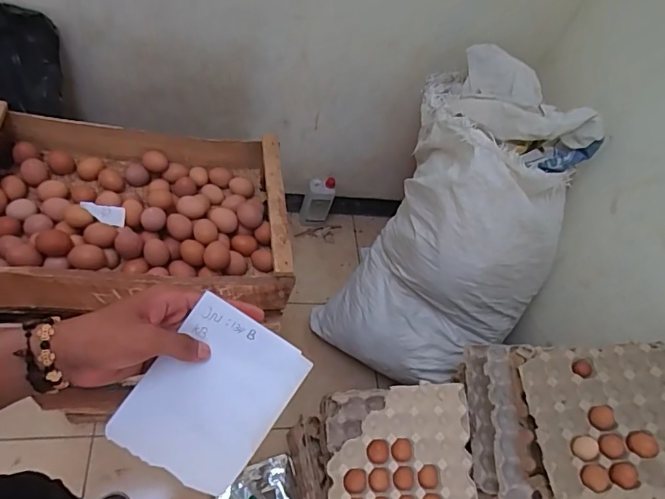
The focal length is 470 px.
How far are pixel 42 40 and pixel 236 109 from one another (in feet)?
1.631

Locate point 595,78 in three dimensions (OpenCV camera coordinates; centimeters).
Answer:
(69.3, -44.9, 124.7)

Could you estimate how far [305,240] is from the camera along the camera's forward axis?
5.754 ft

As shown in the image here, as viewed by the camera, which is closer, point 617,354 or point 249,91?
point 617,354

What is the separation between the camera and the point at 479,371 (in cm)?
103.1

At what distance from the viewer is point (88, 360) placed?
0.351 m

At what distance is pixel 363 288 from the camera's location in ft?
4.585

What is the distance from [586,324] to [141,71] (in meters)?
1.291

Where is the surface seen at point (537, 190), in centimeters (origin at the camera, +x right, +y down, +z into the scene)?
(48.2, -13.9, 111.4)

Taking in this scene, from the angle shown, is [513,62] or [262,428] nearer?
[262,428]

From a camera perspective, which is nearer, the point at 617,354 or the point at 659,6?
the point at 617,354

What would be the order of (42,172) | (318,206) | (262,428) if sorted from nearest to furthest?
(262,428) → (42,172) → (318,206)

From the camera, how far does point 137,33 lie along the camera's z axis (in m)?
1.122

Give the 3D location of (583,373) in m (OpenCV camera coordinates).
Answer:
(0.494, 0.244, 0.933)

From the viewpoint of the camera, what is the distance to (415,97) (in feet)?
4.651

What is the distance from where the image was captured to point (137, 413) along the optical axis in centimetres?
38.3

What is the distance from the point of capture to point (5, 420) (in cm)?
116.5

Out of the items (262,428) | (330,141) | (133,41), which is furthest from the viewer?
(330,141)

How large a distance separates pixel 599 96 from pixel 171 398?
4.231ft

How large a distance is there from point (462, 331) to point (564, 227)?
0.386 meters

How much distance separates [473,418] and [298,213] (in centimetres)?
101.6

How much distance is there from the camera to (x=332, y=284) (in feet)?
5.422

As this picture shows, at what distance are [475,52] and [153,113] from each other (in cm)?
92.4
